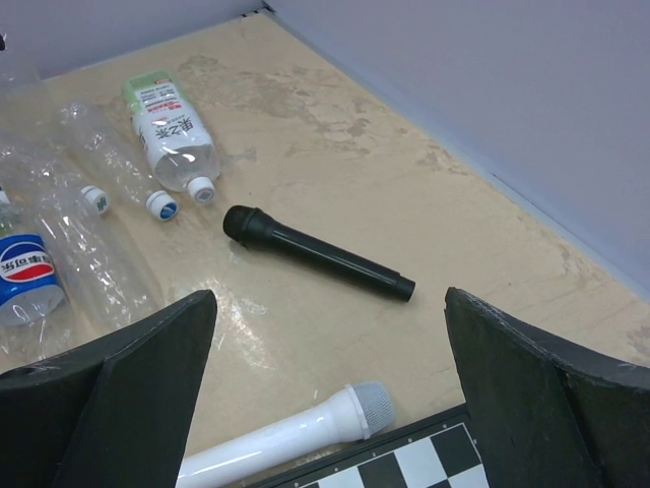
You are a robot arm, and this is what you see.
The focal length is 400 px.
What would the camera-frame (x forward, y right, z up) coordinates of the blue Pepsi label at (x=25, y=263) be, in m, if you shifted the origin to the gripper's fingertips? 0.257, -0.315, 0.004
